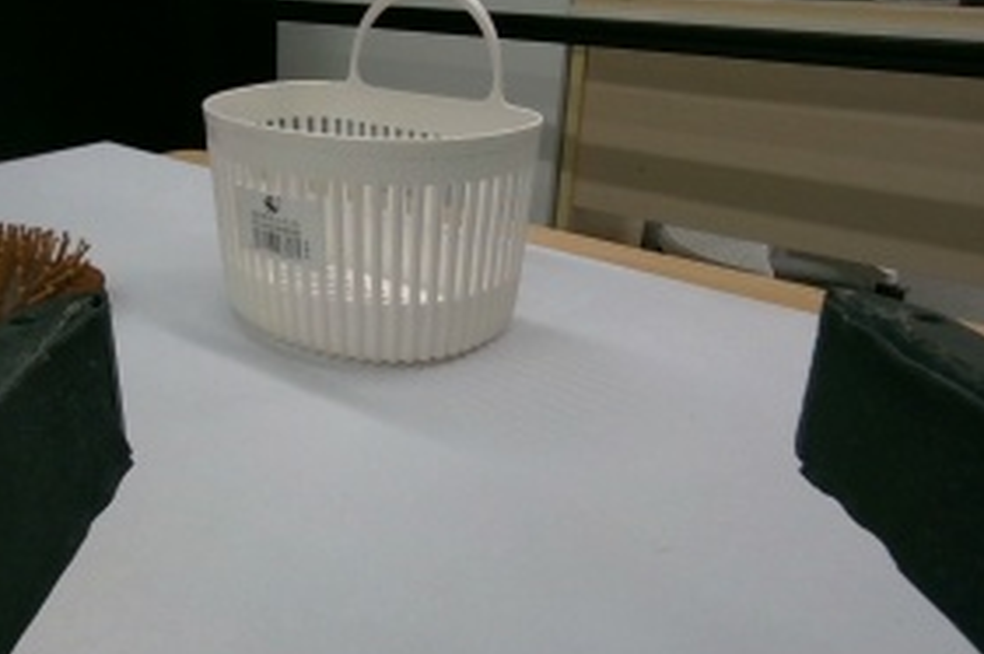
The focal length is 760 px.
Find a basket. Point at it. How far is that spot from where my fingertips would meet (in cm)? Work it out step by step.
Where the fingertips would meet: at (453, 317), depth ~ 11.2 cm
Basket: at (372, 176), depth ~ 29.2 cm
Ahead = object depth - fingertip depth = 29.2 - 11.2 = 18.0 cm
Right of the fingertips ~ -1.7 cm
Down from the fingertips ~ -4.3 cm
Total distance = sqrt(ahead**2 + right**2 + down**2) = sqrt(18.0**2 + (-1.7)**2 + (-4.3)**2) = 18.6 cm
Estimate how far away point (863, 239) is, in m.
1.302
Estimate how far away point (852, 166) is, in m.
1.269
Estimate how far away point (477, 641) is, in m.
0.194
